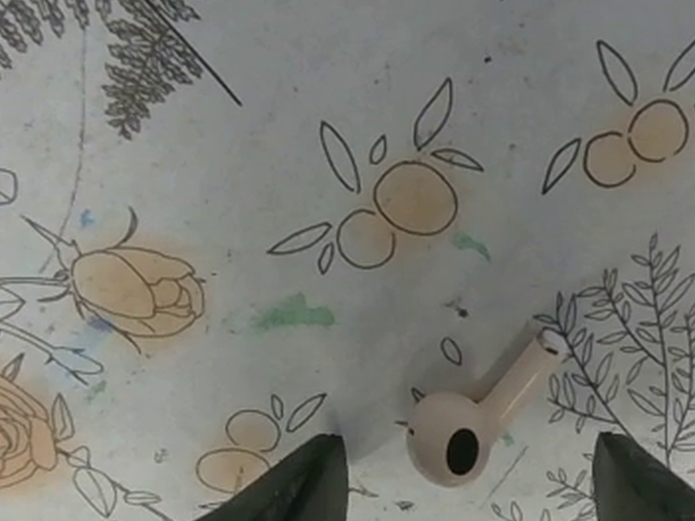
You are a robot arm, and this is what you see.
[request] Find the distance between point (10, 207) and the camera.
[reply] Maybe 12.8 cm.
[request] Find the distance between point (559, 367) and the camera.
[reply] Maybe 14.4 cm.
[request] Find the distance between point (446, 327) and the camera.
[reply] Maybe 13.9 cm.
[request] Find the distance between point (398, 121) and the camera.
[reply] Maybe 12.2 cm.
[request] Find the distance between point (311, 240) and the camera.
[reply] Maybe 13.1 cm.
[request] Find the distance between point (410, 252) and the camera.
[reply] Maybe 13.2 cm.
